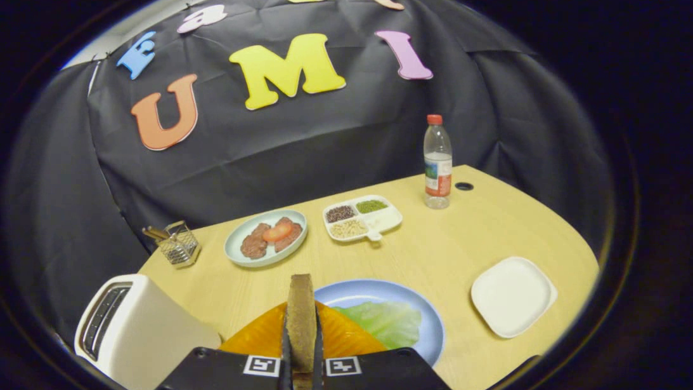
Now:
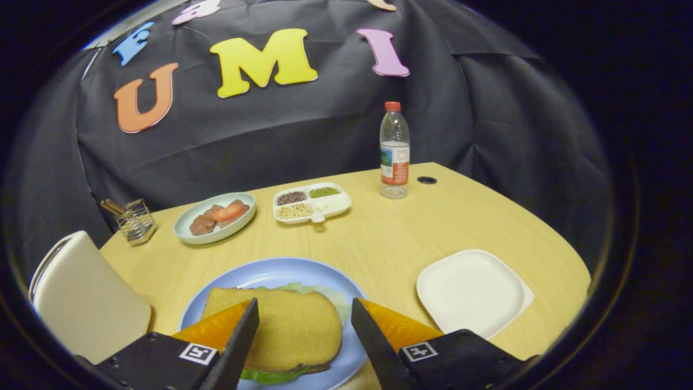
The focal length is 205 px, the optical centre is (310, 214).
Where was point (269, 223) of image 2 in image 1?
[324, 242]
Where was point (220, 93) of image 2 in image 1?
[249, 104]
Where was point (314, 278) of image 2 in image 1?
[386, 297]
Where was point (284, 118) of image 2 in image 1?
[318, 129]
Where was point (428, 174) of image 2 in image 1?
[464, 180]
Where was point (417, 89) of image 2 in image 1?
[440, 91]
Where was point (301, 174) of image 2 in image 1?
[340, 185]
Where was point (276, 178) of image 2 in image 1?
[315, 190]
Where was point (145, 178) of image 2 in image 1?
[178, 196]
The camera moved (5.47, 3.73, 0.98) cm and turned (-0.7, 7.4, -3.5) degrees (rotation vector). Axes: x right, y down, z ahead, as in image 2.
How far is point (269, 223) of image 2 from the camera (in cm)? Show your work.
Same point in image 1: (324, 242)
Lens distortion: small
With the camera's turn undone = (324, 242) rotated by (0.7, -7.4, 3.5) degrees = (296, 239)
Shift in x = 296 - 269 = 27 px
Pixels from centre = 296 - 310 = -14 px
Depth = (focal length · move right - pixels from centre · move ahead) / shift = (205 · 5.47 - (-14) · 0.98) / 27 = (1121.35 - (-13.72)) / 27 = 1135.07 / 27 = 42.0 cm
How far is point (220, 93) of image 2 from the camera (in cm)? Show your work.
Same point in image 1: (249, 104)
Lens distortion: too large to triangulate
Depth ≈ 53.9 cm
